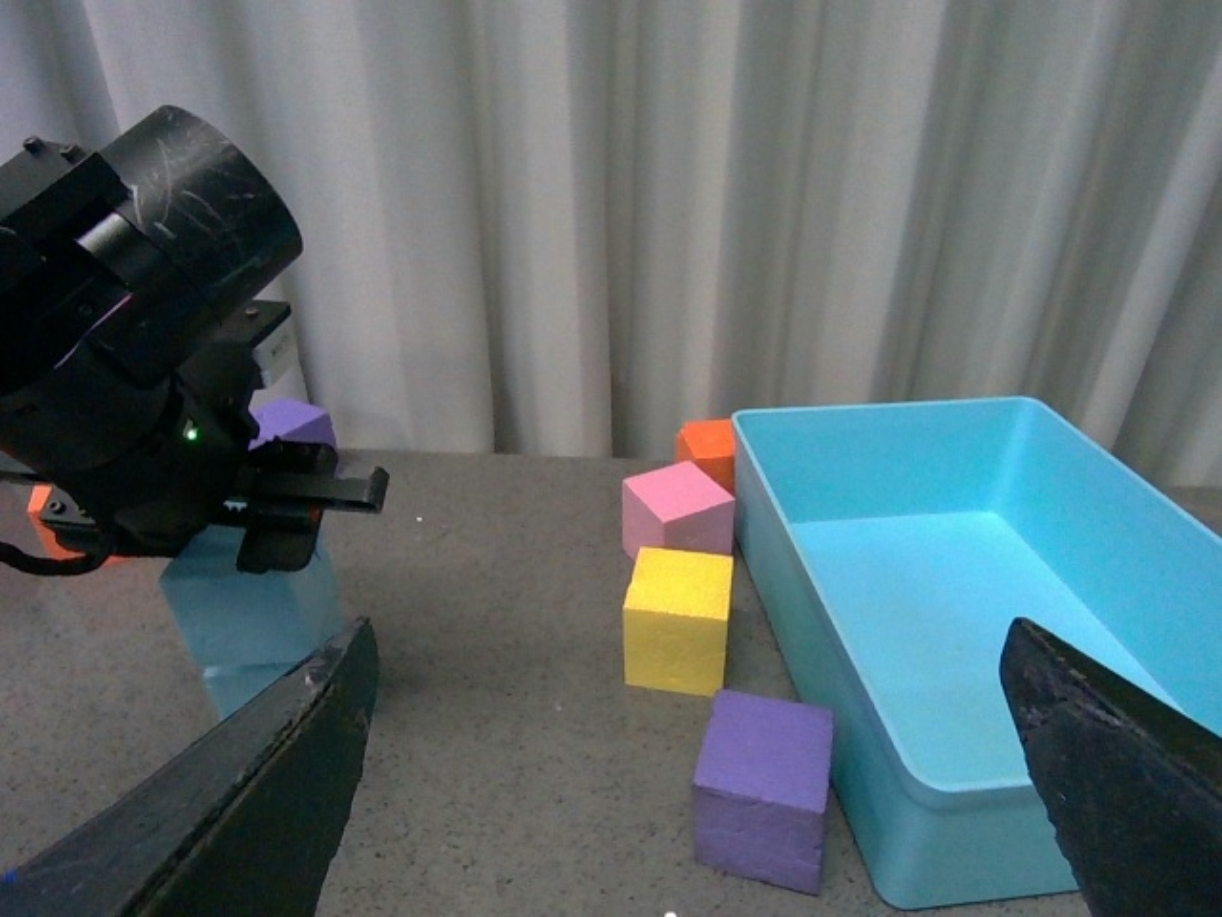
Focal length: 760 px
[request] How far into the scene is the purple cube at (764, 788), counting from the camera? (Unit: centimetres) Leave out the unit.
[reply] 32.7
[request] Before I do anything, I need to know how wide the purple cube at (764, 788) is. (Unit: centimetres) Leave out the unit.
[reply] 5.7
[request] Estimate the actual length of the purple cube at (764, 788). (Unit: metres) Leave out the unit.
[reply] 0.080
